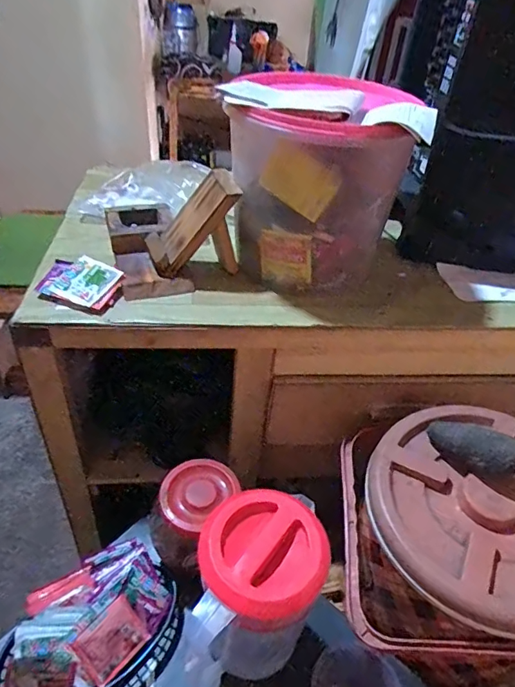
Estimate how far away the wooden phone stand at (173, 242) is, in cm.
68.5
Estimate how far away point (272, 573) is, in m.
0.484
